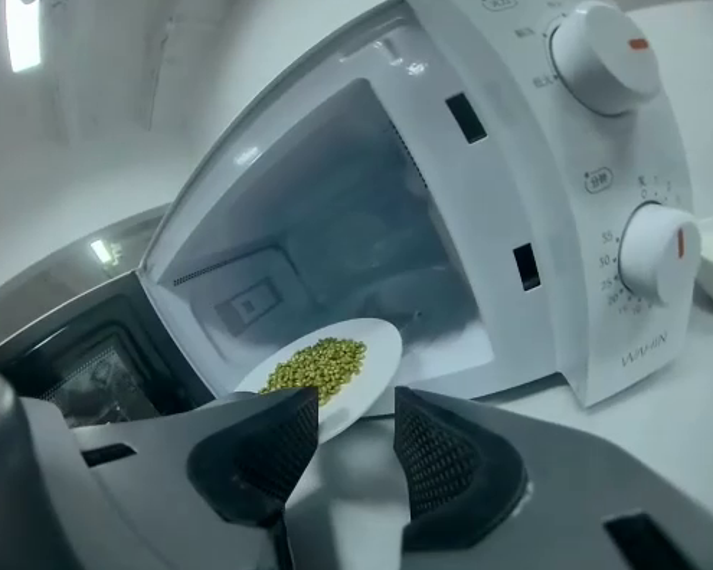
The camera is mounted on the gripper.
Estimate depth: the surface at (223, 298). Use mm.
293

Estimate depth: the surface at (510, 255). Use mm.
96

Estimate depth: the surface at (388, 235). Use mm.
363

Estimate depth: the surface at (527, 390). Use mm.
127

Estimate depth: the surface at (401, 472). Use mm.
125

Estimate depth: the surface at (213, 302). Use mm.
273

